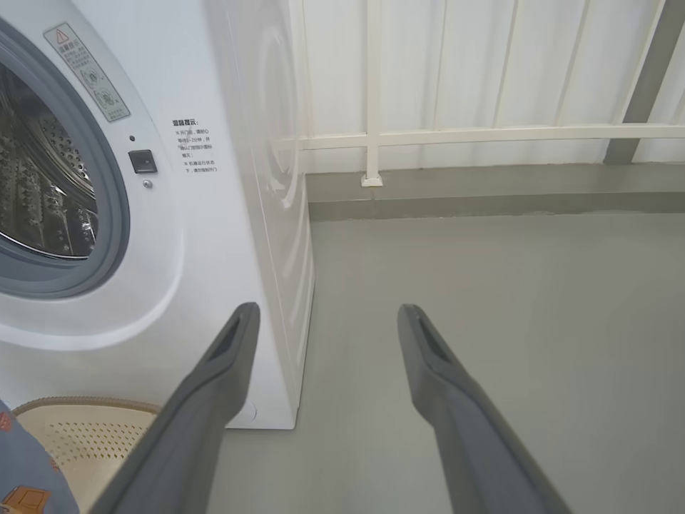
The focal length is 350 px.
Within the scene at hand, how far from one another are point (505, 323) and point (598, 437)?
0.269 m

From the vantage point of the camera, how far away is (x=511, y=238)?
1069 mm

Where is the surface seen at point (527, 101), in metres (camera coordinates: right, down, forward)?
(0.586, -0.493, 1.188)

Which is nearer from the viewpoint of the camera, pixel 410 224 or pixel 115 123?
pixel 115 123

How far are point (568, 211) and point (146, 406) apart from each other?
127.9 cm

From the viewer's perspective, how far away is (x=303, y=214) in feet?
2.393

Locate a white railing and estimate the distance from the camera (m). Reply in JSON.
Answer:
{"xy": [504, 131], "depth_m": 1.194}

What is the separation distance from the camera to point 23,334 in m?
0.446

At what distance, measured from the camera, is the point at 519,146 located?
132.1 cm

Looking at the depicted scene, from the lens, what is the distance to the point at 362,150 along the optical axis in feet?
4.321

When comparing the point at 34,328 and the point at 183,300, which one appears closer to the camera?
the point at 183,300

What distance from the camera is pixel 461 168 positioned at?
1.370m

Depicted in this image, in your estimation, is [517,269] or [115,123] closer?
[115,123]

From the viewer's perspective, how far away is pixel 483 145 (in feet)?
4.340

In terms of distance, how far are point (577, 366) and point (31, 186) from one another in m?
0.996

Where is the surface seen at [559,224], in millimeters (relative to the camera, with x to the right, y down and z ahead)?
(660, -98, 1125)

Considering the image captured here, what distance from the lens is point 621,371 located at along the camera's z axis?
654mm

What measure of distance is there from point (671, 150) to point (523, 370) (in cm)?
121.0
